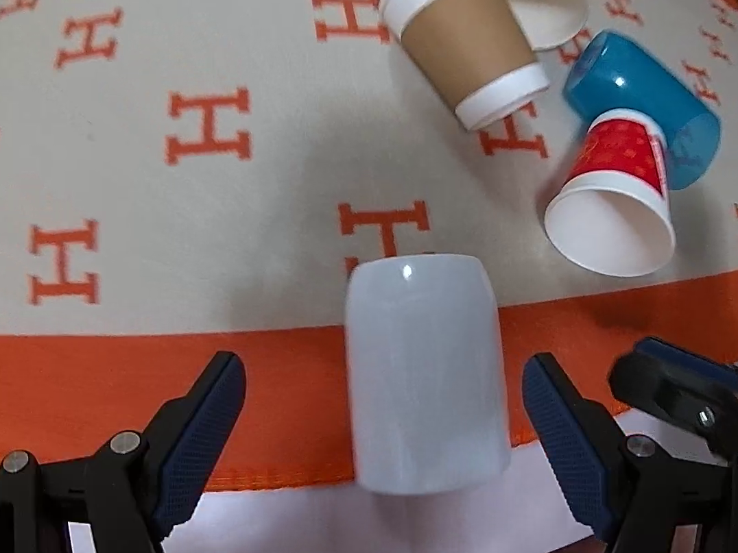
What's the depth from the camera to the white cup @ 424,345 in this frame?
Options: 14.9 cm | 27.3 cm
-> 14.9 cm
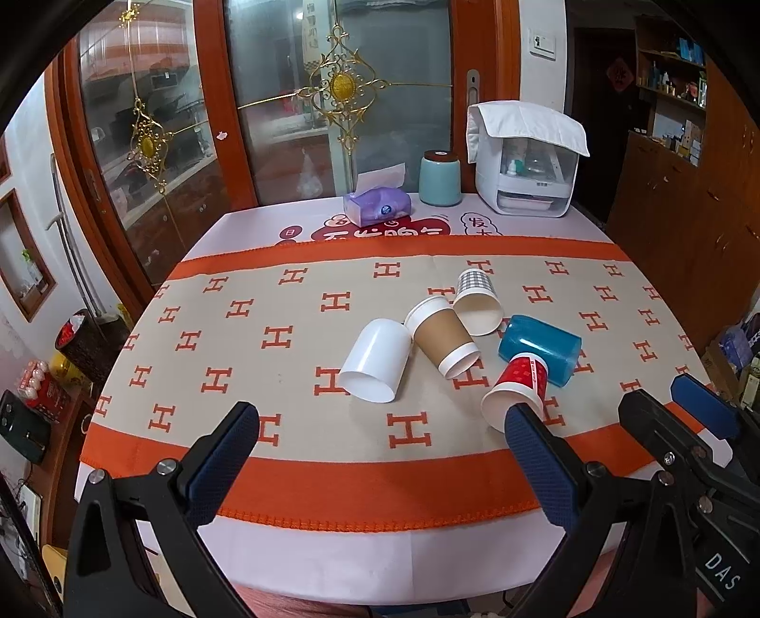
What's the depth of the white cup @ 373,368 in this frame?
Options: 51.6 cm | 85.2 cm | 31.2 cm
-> 31.2 cm
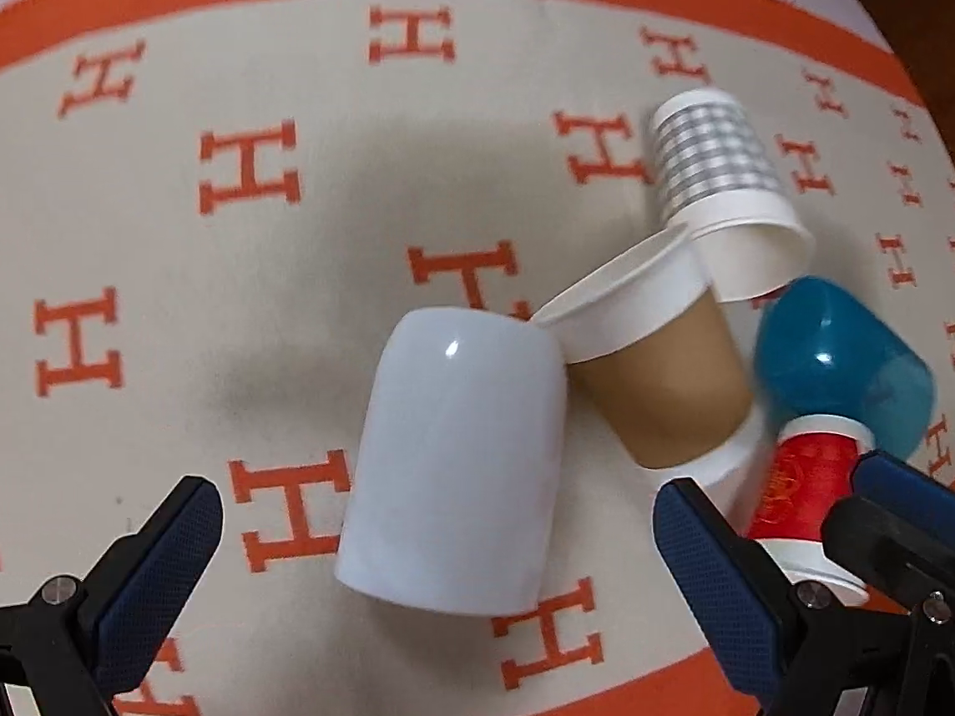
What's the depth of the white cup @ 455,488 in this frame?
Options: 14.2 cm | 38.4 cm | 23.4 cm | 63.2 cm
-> 14.2 cm
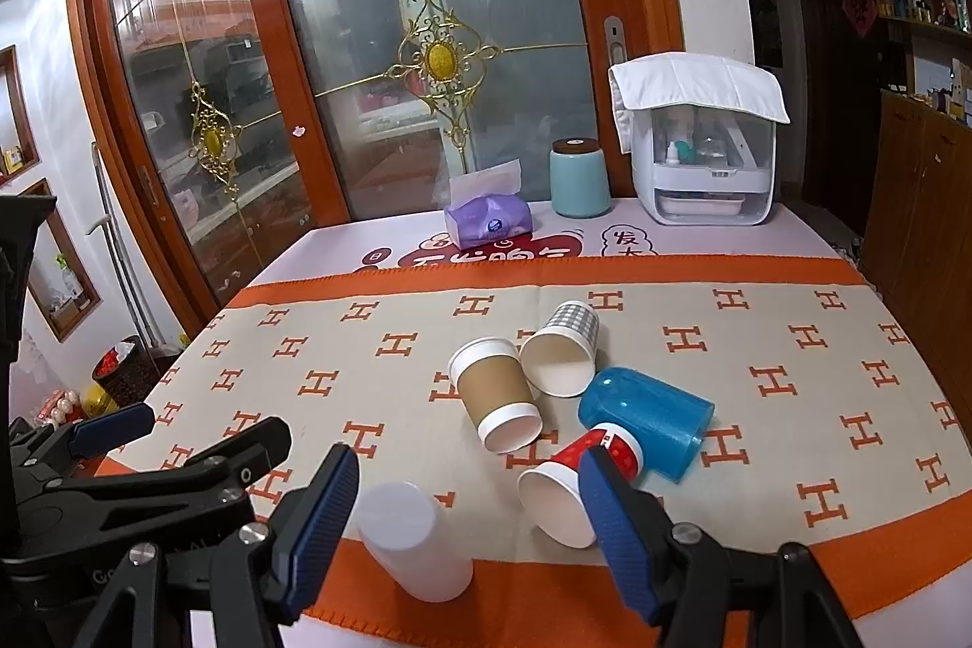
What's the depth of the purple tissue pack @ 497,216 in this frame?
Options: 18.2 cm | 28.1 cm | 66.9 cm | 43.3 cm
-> 66.9 cm
